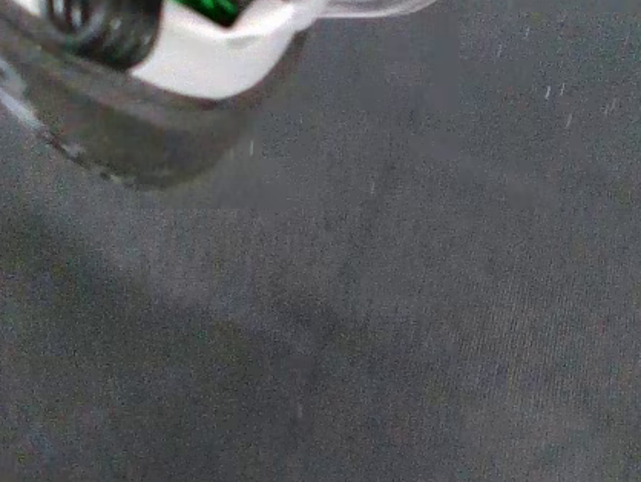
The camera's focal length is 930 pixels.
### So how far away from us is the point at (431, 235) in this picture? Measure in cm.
18.5

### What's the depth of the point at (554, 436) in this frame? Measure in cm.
15.8

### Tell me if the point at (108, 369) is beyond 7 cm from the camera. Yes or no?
Yes.

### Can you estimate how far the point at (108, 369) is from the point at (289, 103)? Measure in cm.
7.8

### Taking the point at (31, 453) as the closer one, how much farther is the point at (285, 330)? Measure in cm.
2.5

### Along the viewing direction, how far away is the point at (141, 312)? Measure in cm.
15.6

